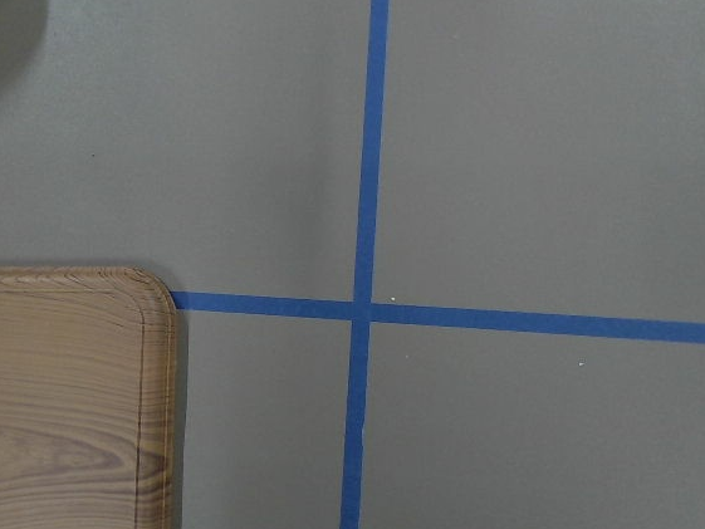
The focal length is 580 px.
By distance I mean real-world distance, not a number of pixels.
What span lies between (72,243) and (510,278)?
0.821ft

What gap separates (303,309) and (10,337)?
165 millimetres

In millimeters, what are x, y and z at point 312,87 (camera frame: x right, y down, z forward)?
(-23, -101, 331)

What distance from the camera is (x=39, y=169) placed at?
0.345 m

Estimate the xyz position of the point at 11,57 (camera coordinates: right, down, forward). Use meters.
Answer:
(-0.211, -0.128, 0.354)

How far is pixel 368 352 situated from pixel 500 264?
8.4 centimetres

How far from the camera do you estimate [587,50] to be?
0.316 meters

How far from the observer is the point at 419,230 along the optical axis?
31.8cm

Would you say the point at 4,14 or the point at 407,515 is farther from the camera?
the point at 4,14

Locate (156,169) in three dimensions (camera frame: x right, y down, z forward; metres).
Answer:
(-0.114, -0.056, 0.337)

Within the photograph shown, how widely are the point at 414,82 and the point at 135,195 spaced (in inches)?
6.79

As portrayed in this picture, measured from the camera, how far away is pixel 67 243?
1.113ft

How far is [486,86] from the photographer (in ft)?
1.050

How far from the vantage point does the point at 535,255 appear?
31.0cm

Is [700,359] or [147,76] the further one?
[147,76]

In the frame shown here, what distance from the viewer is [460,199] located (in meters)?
0.317

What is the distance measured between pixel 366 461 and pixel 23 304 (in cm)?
21.0

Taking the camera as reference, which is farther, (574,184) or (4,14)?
(4,14)

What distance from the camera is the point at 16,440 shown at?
1.035ft

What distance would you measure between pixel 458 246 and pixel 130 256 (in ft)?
0.611

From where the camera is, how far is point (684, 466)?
0.294 m
